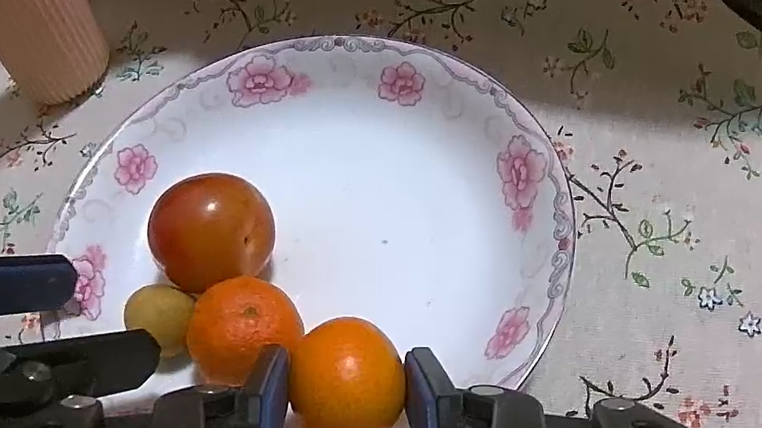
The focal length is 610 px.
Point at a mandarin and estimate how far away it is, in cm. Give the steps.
Pixel: (245, 327)
Opposite edges: (193, 361), (285, 294)
Size in the image = sqrt((285 - 193)**2 + (361 - 294)**2) = 114 px
Actual size ~ 3.4 cm
Depth = focal length * actual size / size in the image = 610 * 3.4 / 114 = 18.2 cm
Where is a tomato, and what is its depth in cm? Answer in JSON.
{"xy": [211, 232], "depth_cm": 18.4}
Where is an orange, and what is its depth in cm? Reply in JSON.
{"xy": [346, 380], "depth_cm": 13.4}
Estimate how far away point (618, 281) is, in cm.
19.3
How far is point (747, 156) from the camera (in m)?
0.208
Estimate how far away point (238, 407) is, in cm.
10.8
